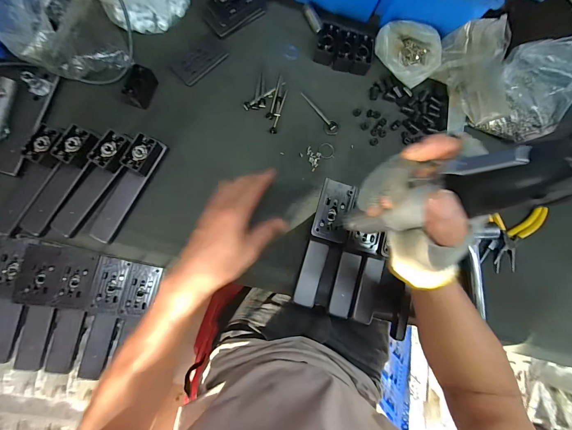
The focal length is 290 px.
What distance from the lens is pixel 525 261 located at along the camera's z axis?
0.542m

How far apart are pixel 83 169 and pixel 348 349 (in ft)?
1.718

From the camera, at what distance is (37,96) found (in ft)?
1.419

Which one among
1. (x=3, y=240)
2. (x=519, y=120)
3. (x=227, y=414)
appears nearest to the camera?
(x=227, y=414)

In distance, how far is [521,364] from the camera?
0.608m

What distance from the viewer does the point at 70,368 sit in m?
0.447

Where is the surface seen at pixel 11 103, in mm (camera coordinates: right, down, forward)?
(-399, -161, 425)

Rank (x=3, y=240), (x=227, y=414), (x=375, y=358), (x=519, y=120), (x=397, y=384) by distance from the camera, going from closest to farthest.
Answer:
1. (x=227, y=414)
2. (x=3, y=240)
3. (x=519, y=120)
4. (x=375, y=358)
5. (x=397, y=384)

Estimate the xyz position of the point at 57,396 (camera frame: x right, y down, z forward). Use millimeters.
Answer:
(-371, 295, 474)

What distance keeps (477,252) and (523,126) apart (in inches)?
8.44

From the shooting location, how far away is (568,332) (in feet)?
1.614

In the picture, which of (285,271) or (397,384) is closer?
(285,271)

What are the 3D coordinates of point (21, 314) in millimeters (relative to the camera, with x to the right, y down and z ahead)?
(-407, 152, 449)

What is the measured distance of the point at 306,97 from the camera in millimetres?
483

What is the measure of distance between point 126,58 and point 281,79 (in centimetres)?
24.8

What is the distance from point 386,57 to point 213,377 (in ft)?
1.959

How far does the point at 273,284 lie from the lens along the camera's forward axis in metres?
0.462

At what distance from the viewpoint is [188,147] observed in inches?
18.06

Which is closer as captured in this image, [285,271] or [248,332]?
[285,271]

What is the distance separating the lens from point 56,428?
0.478 metres

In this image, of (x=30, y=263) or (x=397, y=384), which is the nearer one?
(x=30, y=263)

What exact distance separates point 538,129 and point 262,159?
42.7 cm

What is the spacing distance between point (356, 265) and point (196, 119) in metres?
0.340
